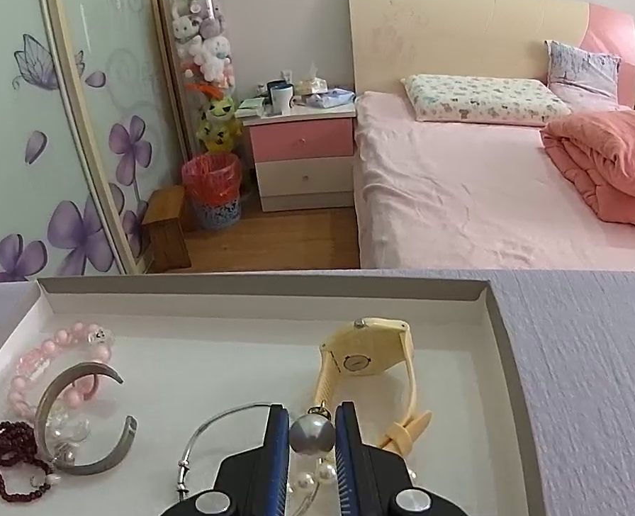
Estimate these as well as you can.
[INFO] distant one of the point at (313, 268), the point at (183, 117): The point at (183, 117)
[INFO] more distant of the point at (592, 484) / the point at (76, 252): The point at (76, 252)
[INFO] d(the point at (313, 268), the point at (128, 28)): 1.28 m
[INFO] closer to viewer the point at (128, 28) vs the point at (414, 71): The point at (128, 28)
[INFO] the point at (249, 45) z distance from camera: 1.91 m
